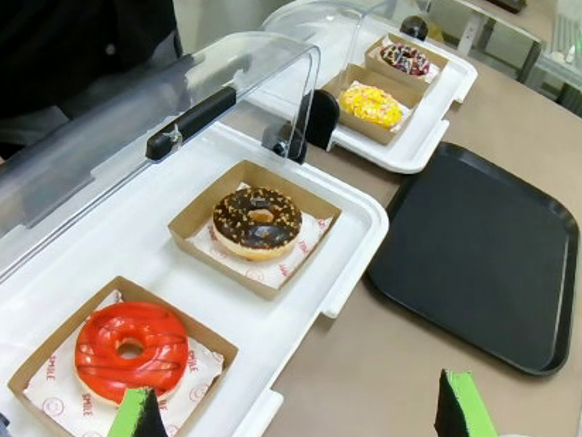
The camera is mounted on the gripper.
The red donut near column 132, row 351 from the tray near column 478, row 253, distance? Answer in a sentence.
The segment joining the red donut near column 132, row 351 and the tray near column 478, row 253 has a length of 16.8 inches.
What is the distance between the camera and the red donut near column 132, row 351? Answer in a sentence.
The z-distance from the camera to the red donut near column 132, row 351 is 15.4 inches.
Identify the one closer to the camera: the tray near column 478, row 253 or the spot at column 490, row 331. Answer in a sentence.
Of the tray near column 478, row 253 and the spot at column 490, row 331, the one in front from the camera's view is the spot at column 490, row 331.
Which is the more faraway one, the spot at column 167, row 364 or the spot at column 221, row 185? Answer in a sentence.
Comparing how far the spot at column 167, row 364 and the spot at column 221, row 185 are from the camera, the farther is the spot at column 221, row 185.
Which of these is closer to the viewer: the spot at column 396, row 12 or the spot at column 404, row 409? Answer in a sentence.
Of the spot at column 396, row 12 and the spot at column 404, row 409, the one in front from the camera's view is the spot at column 404, row 409.
